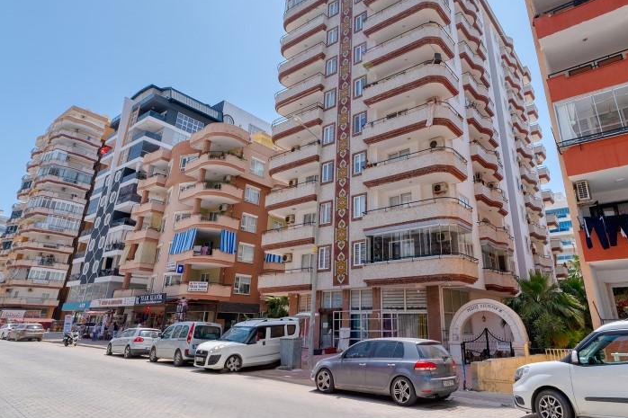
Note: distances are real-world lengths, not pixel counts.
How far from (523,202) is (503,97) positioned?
10.5 metres

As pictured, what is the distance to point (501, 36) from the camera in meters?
41.0

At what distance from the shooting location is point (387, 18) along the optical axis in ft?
86.1

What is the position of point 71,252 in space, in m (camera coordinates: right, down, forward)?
(-34.88, 5.93, 62.31)

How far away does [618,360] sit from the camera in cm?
695

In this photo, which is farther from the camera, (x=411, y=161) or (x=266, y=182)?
(x=266, y=182)

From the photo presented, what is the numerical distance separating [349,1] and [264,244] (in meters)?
20.8

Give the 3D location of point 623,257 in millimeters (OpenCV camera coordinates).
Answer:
(10127, 1574, 11718)

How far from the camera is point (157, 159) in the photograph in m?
45.8

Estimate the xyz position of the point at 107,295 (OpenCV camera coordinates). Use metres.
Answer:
(-21.56, 8.92, 45.21)

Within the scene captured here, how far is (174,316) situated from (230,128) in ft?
59.2

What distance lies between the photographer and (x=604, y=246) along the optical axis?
12.0 meters

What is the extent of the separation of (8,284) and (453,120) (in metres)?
62.7

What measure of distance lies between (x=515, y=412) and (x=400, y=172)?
14986 millimetres

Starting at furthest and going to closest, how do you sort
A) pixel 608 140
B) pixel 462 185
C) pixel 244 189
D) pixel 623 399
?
pixel 244 189, pixel 462 185, pixel 608 140, pixel 623 399

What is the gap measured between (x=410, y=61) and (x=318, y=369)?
21036mm

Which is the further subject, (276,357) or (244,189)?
(244,189)

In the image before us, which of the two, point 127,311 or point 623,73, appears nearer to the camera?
point 623,73

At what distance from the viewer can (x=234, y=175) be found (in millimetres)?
39044

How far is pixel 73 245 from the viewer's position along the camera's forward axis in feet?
206

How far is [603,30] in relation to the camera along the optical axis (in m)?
14.1

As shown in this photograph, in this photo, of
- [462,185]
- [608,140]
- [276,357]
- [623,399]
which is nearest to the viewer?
[623,399]

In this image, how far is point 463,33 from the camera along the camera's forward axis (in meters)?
28.4
